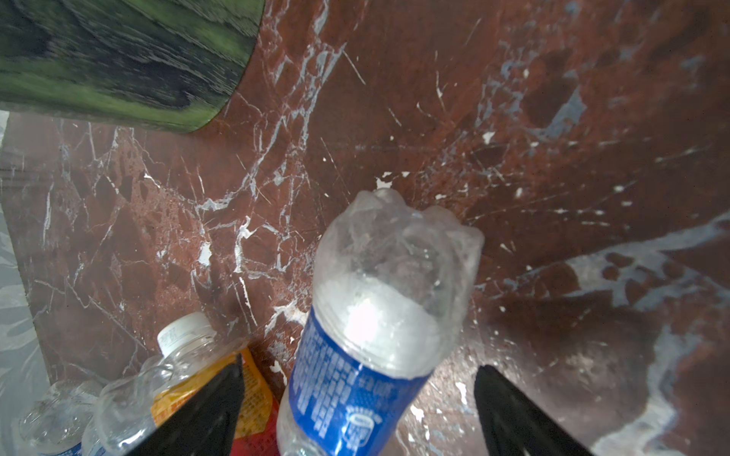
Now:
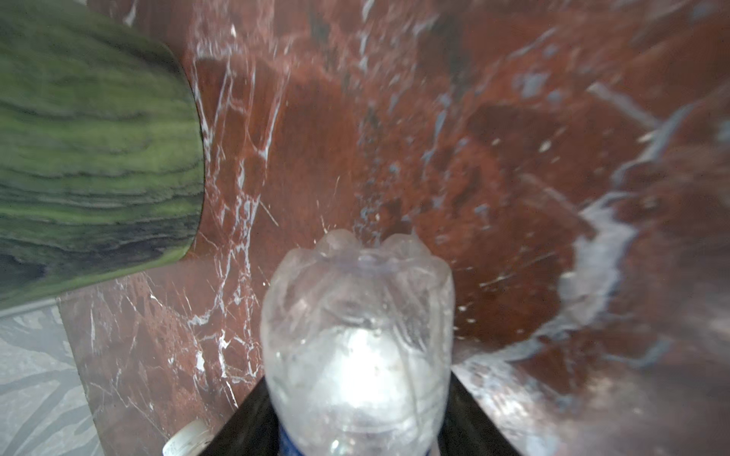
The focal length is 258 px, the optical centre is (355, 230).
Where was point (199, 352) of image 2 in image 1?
[205, 244]
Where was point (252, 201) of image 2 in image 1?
[332, 51]
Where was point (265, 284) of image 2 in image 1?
[326, 160]
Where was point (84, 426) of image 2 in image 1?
[20, 329]
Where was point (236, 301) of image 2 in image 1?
[276, 181]
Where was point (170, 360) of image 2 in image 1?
[160, 253]
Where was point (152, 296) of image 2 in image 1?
[146, 176]
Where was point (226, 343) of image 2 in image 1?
[249, 232]
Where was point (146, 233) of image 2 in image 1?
[182, 61]
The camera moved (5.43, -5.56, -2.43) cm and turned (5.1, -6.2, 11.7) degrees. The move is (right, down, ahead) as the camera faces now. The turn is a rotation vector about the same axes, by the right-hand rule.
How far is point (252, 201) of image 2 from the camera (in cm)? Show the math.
Match in image 1: (332, 51)
Lens distortion: small, but non-square pixels can throw off triangulation
Estimated depth ≈ 17.0 cm
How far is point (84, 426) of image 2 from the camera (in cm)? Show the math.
Match in image 1: (20, 329)
Lens distortion: small, but non-square pixels can throw off triangulation
Estimated depth ≈ 56.5 cm
